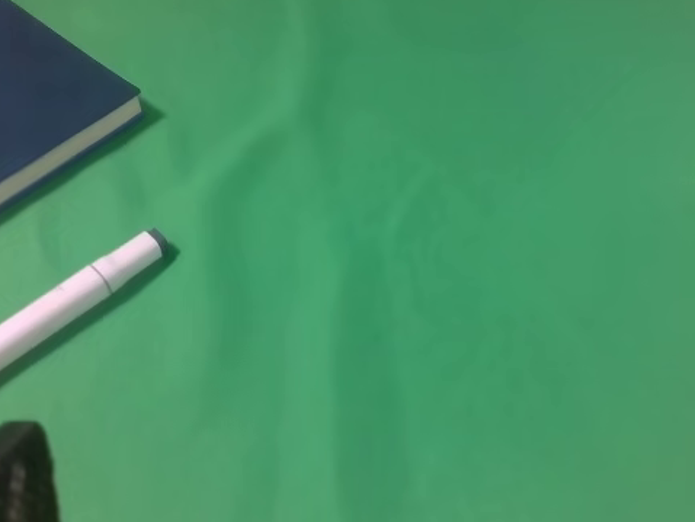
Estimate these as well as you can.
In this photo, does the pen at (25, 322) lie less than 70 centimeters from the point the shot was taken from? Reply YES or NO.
YES
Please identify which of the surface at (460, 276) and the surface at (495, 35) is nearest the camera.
The nearer one is the surface at (460, 276).
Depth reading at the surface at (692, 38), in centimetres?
The depth is 54.1 centimeters.
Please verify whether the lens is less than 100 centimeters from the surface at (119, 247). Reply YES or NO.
YES
